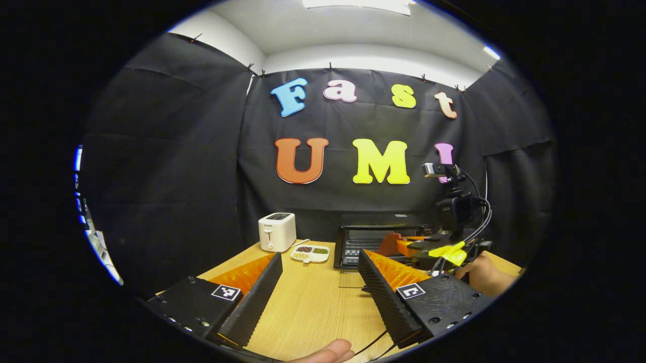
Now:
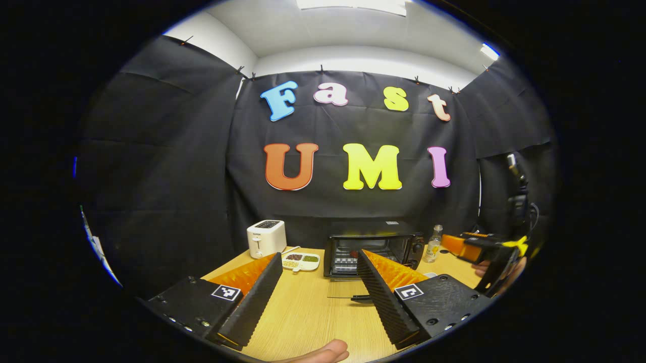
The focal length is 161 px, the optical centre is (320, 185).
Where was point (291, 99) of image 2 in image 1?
[301, 95]
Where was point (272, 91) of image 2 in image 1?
[283, 87]
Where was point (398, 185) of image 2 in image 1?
[407, 180]
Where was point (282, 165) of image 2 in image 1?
[293, 159]
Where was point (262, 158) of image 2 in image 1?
[273, 152]
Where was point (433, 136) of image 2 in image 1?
[440, 133]
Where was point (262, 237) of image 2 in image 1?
[274, 228]
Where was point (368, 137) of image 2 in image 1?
[377, 133]
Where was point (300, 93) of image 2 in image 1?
[310, 89]
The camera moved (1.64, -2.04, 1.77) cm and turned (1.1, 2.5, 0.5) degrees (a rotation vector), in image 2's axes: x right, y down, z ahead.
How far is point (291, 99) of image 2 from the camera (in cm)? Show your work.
In image 1: (301, 95)
Lens distortion: too large to triangulate
Depth ≈ 87.1 cm
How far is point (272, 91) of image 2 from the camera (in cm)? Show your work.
In image 1: (283, 87)
Lens distortion: too large to triangulate
Depth ≈ 86.8 cm
